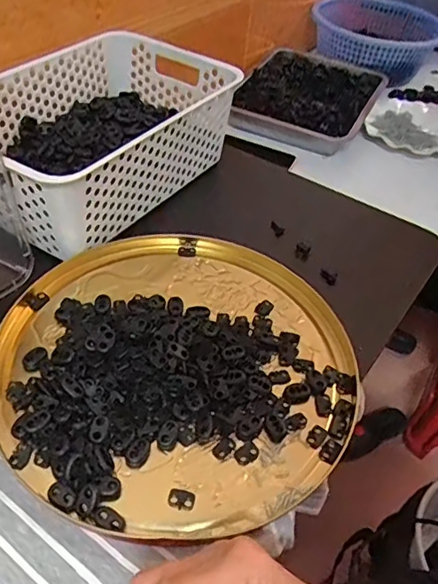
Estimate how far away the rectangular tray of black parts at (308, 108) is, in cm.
100.7
